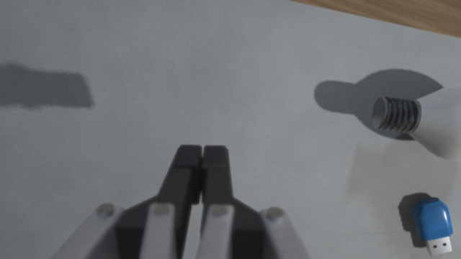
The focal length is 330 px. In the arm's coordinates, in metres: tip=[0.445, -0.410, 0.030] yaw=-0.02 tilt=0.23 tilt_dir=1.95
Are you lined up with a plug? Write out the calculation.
Plug: at (433, 224)
Spot straight below the gripper: (223, 124)
Offset right in the picture ≈ 0.122 m
Offset up in the picture ≈ -0.051 m
Picture right, in the arm's axes = (cos(yaw), sin(yaw)) = (cos(-0.02), sin(-0.02)) = (1.000, -0.020)
Picture up, in the arm's axes = (-sin(yaw), cos(yaw)) = (0.020, 1.000)
Move = offset right * picture right + offset up * picture up = 0.122 * (1.000, -0.020) + (-0.051) * (0.020, 1.000) = (0.121, -0.053) m
Goal = tip + move = (0.445, -0.410) + (0.121, -0.053) = (0.566, -0.463) m
Distance to move = sqrt(0.121^2 + (-0.053)^2) = 0.132 m
Lined up (within 0.02 m)? 0.132 >= 0.02, so no
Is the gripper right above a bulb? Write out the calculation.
Bulb: at (425, 120)
Spot straight below the gripper: (223, 124)
Offset right in the picture ≈ 0.099 m
Offset up in the picture ≈ 0.013 m
Picture right, in the arm's axes = (cos(yaw), sin(yaw)) = (cos(-0.02), sin(-0.02)) = (1.000, -0.020)
Picture up, in the arm's axes = (-sin(yaw), cos(yaw)) = (0.020, 1.000)
Move = offset right * picture right + offset up * picture up = 0.099 * (1.000, -0.020) + 0.013 * (0.020, 1.000) = (0.099, 0.011) m
Goal = tip + move = (0.445, -0.410) + (0.099, 0.011) = (0.544, -0.399) m
Distance to move = sqrt(0.099^2 + 0.011^2) = 0.100 m
Lined up (within 0.02 m)? 0.100 >= 0.02, so no
